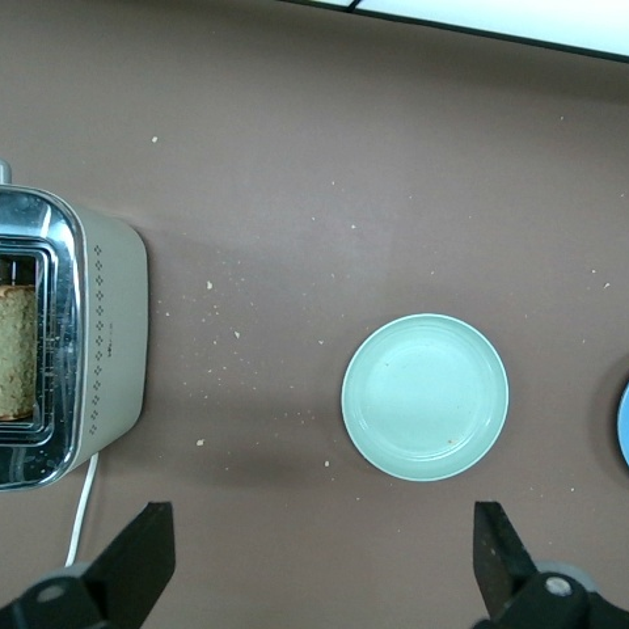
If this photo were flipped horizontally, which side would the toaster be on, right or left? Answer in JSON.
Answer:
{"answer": "right"}
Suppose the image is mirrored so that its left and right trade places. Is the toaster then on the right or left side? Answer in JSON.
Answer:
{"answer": "right"}
